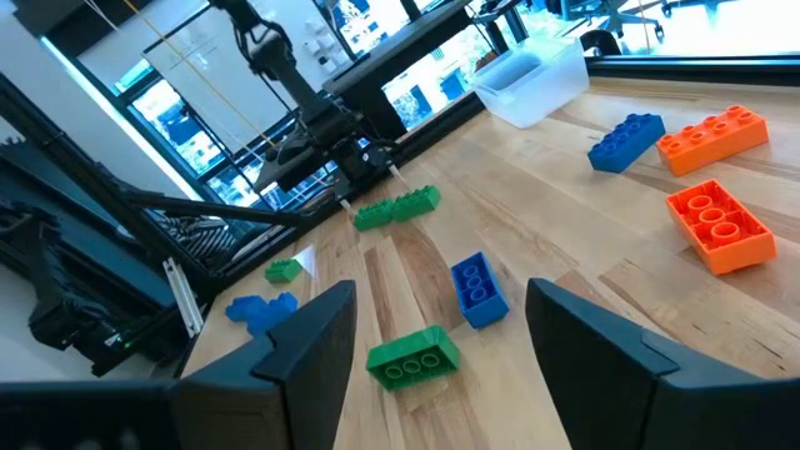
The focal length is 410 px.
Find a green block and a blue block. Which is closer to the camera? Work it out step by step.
Green block: pixel (415, 358), depth ≈ 29.8 cm
Blue block: pixel (638, 133), depth ≈ 37.5 cm
Compare the depths: 29.8 < 37.5
Closer: green block
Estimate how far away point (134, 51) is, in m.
2.958
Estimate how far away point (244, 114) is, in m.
3.233
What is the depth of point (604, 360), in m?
0.071
